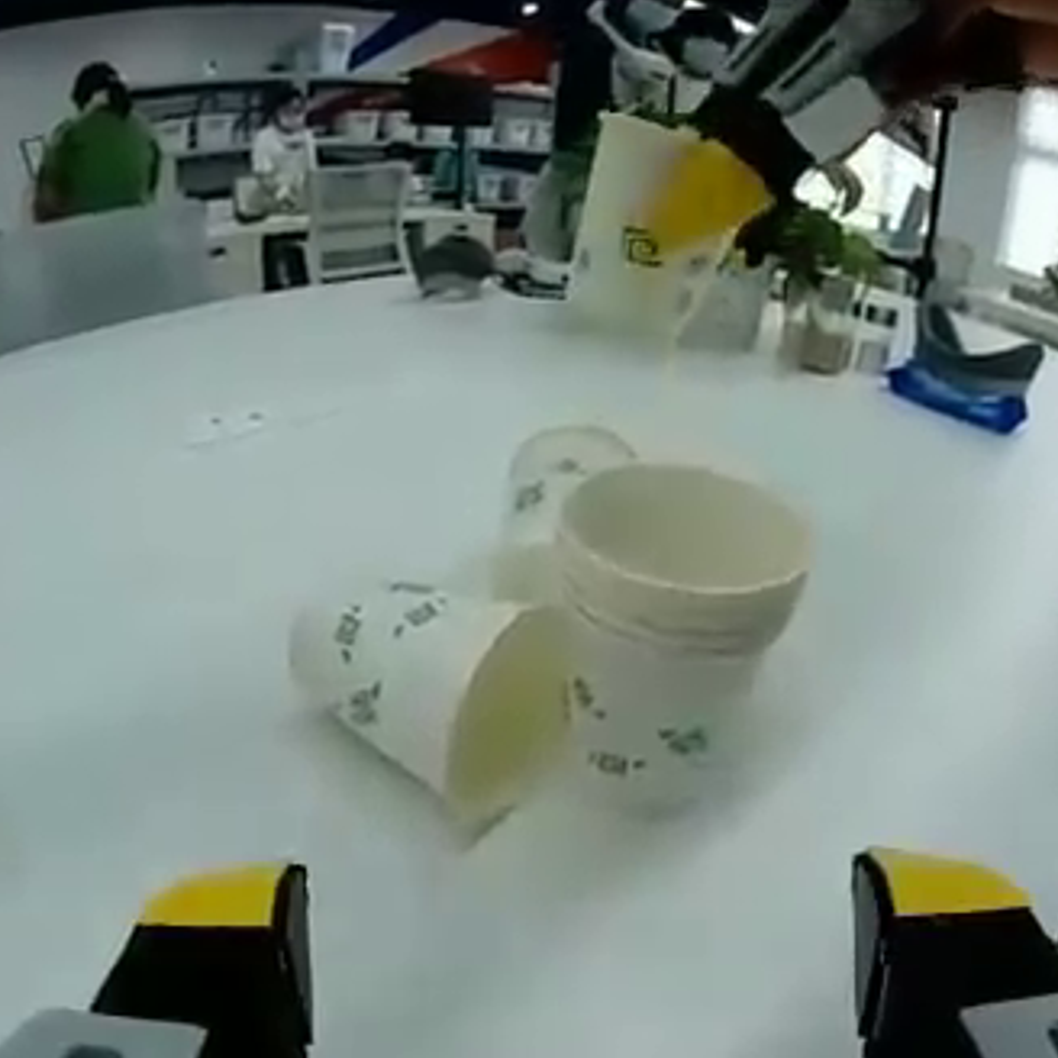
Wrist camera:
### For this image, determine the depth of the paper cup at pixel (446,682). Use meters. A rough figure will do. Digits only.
0.19

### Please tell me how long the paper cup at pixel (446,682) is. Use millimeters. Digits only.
86

